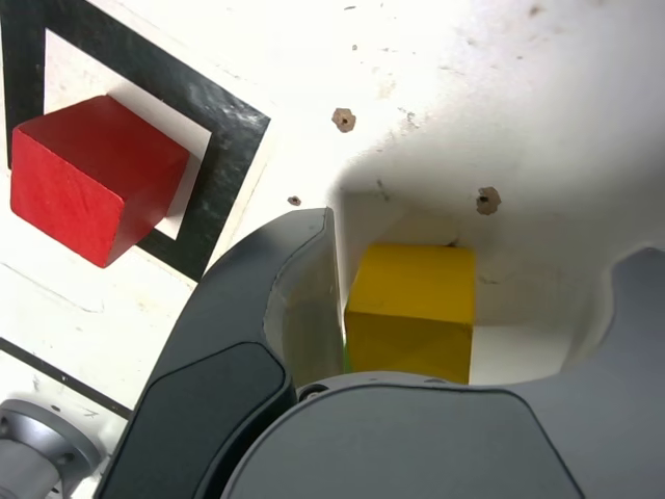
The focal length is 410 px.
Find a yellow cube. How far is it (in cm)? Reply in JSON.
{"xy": [409, 311], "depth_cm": 12.0}
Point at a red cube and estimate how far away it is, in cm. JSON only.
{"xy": [92, 177], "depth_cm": 12.8}
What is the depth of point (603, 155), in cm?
12.0
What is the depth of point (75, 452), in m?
0.359
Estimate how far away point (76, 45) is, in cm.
14.8
